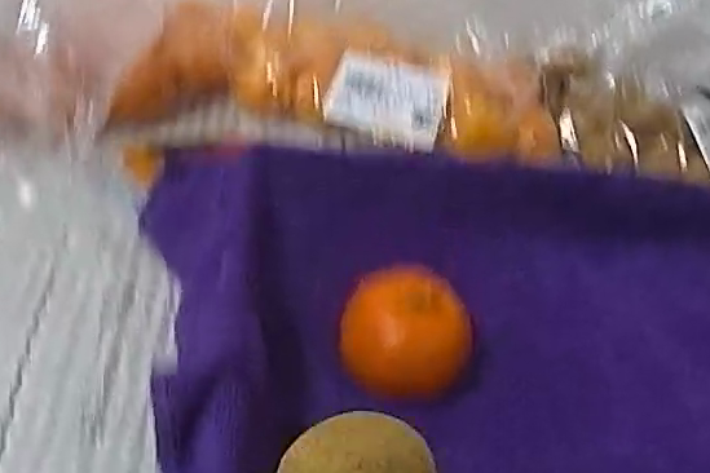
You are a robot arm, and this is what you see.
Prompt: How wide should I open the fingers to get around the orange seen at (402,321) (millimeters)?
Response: 43 mm

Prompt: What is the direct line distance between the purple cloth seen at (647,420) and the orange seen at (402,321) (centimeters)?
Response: 10.1 cm

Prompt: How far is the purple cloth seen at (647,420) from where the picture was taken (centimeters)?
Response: 27.2 cm

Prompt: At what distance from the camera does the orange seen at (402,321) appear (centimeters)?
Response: 24.8 cm

